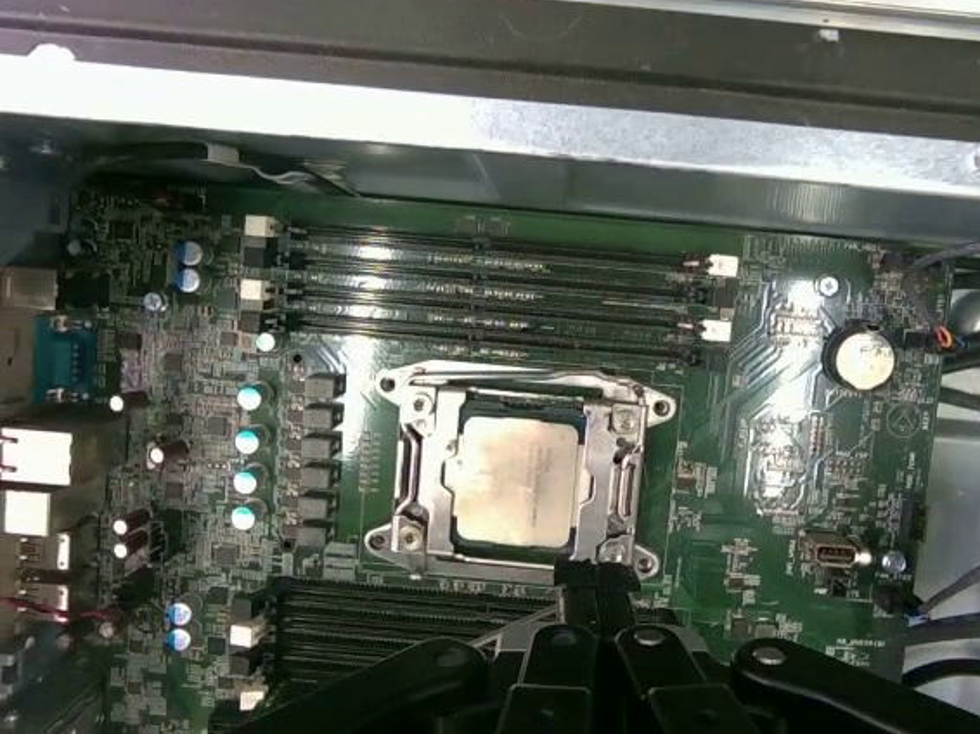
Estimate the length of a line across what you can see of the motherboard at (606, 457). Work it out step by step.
Actual span ≈ 28.7 cm
Edges: (115, 457), (928, 457)
Span in pixels = 928 − 115 = 813 px
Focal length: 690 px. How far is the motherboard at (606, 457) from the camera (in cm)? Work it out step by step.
Distance = focal length × actual span ÷ span in pixels = 690 × 28.7 ÷ 813 = 24.4 cm
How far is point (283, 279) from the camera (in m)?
0.228
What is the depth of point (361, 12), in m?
0.083
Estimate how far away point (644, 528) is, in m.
0.243
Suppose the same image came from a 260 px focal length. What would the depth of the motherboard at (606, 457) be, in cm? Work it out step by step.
Distance = focal length × actual span ÷ span in pixels = 260 × 28.7 ÷ 813 = 9.2 cm
